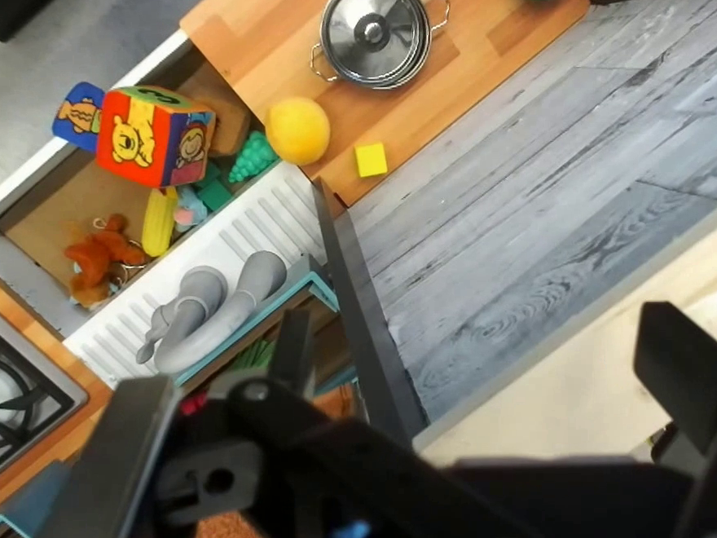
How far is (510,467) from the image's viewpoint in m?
0.093

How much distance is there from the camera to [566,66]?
1.605ft

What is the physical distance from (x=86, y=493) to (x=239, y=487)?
36 millimetres

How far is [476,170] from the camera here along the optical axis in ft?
1.442

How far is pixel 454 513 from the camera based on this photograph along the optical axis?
0.236ft

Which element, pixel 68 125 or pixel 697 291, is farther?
pixel 68 125

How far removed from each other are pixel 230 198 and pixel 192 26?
0.535 feet

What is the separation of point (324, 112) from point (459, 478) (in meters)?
0.527

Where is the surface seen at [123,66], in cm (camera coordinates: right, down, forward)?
(-39.5, -34.1, 102.4)

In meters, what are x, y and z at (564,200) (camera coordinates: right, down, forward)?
(0.107, -0.036, 0.307)

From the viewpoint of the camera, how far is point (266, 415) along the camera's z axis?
106mm

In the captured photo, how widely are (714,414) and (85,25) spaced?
3.645ft

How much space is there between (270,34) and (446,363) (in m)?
0.411

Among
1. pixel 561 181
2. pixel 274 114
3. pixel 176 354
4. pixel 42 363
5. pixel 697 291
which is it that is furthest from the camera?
pixel 42 363

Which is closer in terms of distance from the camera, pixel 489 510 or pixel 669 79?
pixel 489 510

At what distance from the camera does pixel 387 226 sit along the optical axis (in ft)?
1.554

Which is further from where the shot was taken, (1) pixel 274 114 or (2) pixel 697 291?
(1) pixel 274 114

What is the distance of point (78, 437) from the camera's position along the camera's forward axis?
640 mm

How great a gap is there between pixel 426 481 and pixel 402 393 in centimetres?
15.8

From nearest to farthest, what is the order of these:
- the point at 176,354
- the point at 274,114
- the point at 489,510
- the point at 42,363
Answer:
the point at 489,510 < the point at 176,354 < the point at 274,114 < the point at 42,363

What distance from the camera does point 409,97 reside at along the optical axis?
579mm

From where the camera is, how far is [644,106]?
12.92 inches

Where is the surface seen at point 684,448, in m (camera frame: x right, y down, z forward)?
(0.298, 0.165, 0.536)
